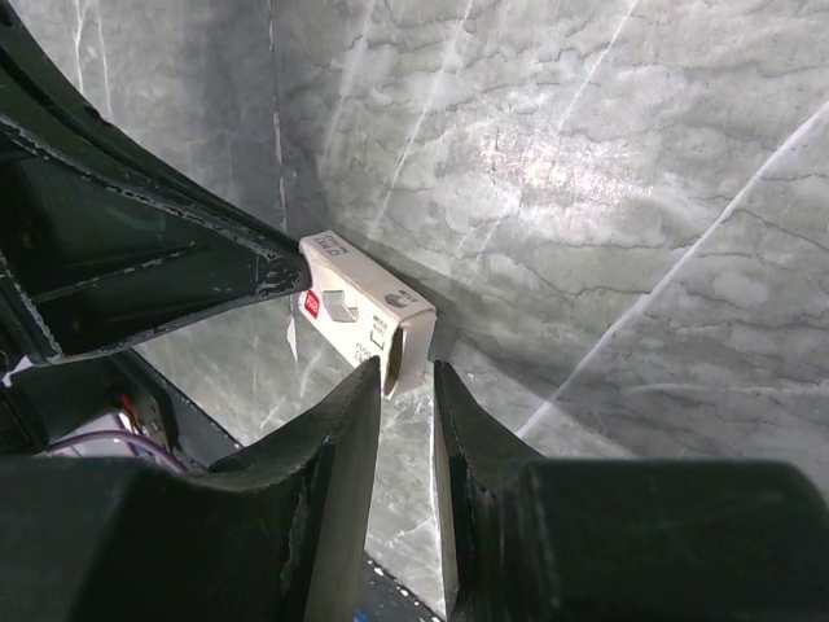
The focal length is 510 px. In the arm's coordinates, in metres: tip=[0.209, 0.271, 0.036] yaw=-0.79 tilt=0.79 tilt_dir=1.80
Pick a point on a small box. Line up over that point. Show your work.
Small box: at (364, 310)
Where the gripper would land: (437, 351)
Error right in the picture ≈ -0.020 m
Error up in the picture ≈ 0.013 m
Picture right, in the arm's axes = (cos(yaw), sin(yaw)) = (cos(-0.79), sin(-0.79)) = (0.704, -0.710)
Picture up, in the arm's axes = (-sin(yaw), cos(yaw)) = (0.710, 0.704)
Move = error right · picture right + error up · picture up = -0.020 · (0.704, -0.710) + 0.013 · (0.710, 0.704) = (-0.005, 0.023) m
Goal = tip + move = (0.209, 0.271) + (-0.005, 0.023) = (0.204, 0.294) m
Distance to move = √((-0.005)² + 0.023²) = 0.024 m
Lined up before moving (within 0.02 m)? 0.024 ≥ 0.02, so no
